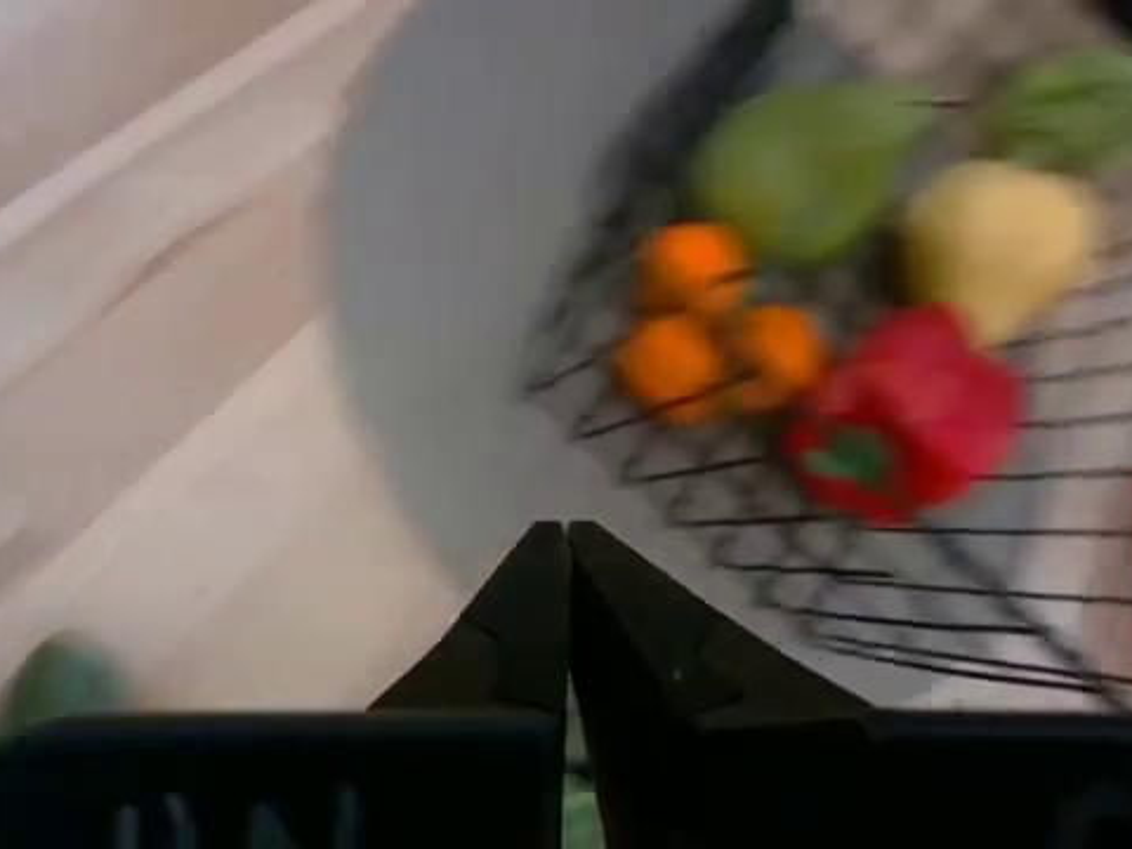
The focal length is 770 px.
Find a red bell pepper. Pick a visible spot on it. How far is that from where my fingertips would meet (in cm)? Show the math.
Where the fingertips would meet: at (555, 564), depth ≈ 11.0 cm
Red bell pepper: at (906, 425), depth ≈ 27.9 cm
Forward = object depth - fingertip depth = 27.9 - 11.0 = 16.9 cm
Right of the fingertips ≈ 14.5 cm
Down from the fingertips ≈ -2.1 cm
Total distance = √(forward² + right² + down²) = √(16.9² + 14.5² + (-2.1)²) = 22.4 cm
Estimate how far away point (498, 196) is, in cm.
32.0
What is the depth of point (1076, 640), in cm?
39.3
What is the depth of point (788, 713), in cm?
5.6
